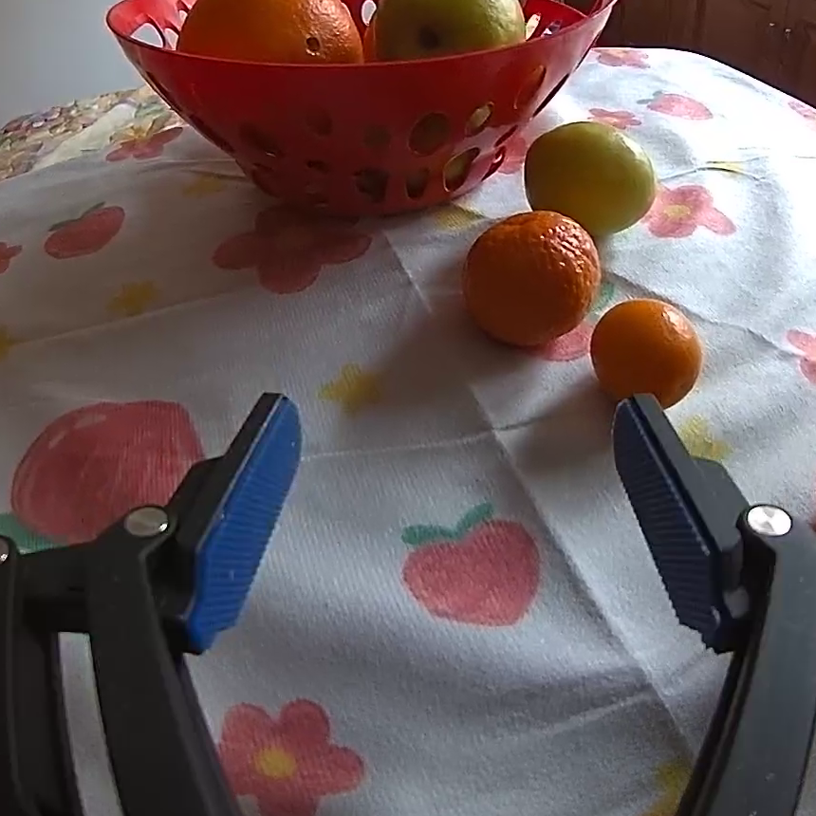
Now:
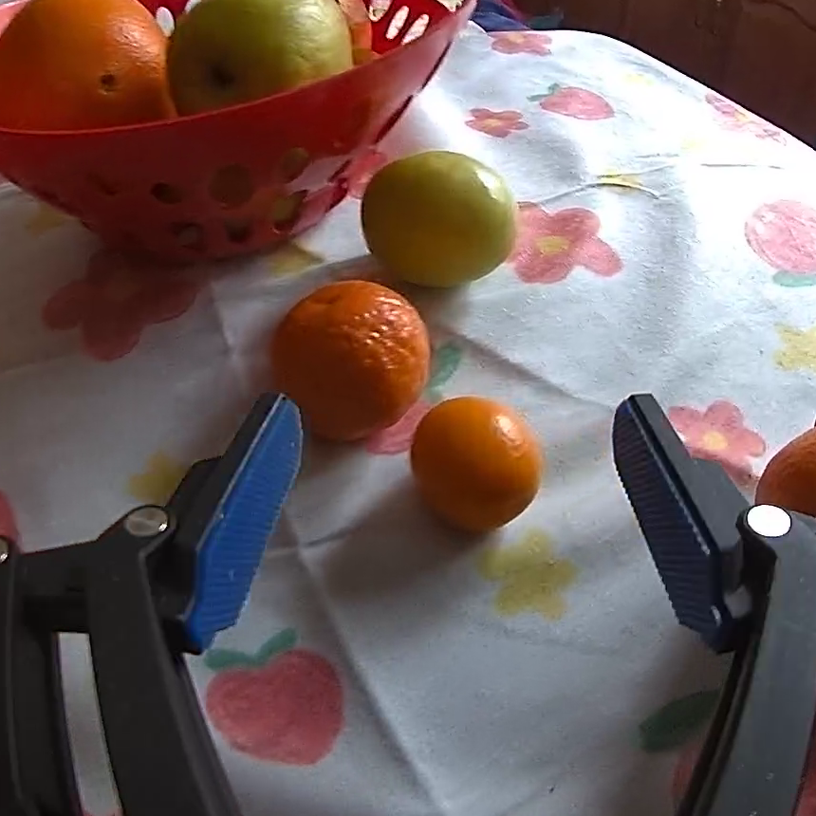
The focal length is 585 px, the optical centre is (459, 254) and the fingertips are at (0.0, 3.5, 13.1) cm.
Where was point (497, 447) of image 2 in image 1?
[667, 335]
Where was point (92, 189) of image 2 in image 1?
[303, 126]
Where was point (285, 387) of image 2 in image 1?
[472, 302]
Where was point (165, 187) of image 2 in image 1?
[369, 129]
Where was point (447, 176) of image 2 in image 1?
[602, 138]
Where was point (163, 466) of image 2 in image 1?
[355, 376]
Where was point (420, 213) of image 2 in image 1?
[579, 170]
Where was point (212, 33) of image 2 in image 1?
[425, 0]
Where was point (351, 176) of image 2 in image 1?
[508, 147]
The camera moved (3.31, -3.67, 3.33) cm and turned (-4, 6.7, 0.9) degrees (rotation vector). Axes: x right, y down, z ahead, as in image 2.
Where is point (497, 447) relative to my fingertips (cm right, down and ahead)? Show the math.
In image 1: (667, 335)
Lens distortion: small
Without the rotation = (667, 335) rotated by (4, -6.7, -0.9) degrees = (592, 289)
Shift in y = 289 - 447 = -158 px
Pixels from centre = 289 - 254 = 35 px
Depth = (focal length * move down - pixels from centre * move ahead) / shift = (585 * (-3.67) - 35 * 3.33) / (-158) = (-2146.95 - 116.55) / (-158) = -2263.5 / (-158) = 14.3 cm
Right of the camera ~ 1.0 cm
Down from the camera ~ 4.9 cm
From the fingertips = (right, down, depth) - fingertips = (1.0, 4.9, 14.3) - (0.0, 3.5, 13.1) = (1.0, 1.4, 1.2) cm
Between the fingers? maybe
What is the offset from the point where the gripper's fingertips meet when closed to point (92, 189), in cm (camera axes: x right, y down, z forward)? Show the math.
In image 1: (303, 126)
Lens distortion: too large to triangulate
Depth ~ 14.8 cm
Right of the camera ~ -10.9 cm
Down from the camera ~ -1.9 cm
From the fingertips = (right, down, depth) - fingertips = (-10.9, -1.9, 14.8) - (0.0, 3.5, 13.1) = (-10.9, -5.4, 1.7) cm
Between the fingers? no
